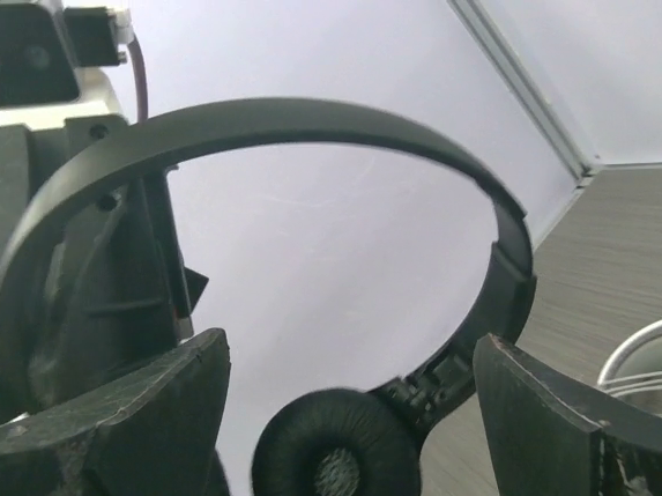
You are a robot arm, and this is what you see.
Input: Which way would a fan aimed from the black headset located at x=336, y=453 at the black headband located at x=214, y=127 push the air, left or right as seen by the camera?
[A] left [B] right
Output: A
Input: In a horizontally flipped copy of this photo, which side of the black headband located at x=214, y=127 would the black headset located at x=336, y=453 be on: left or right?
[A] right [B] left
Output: B
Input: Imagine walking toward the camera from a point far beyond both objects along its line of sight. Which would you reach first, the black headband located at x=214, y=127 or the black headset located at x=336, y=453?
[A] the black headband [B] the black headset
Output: B
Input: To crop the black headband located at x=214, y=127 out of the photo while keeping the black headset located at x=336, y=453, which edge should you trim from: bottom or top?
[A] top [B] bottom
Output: A
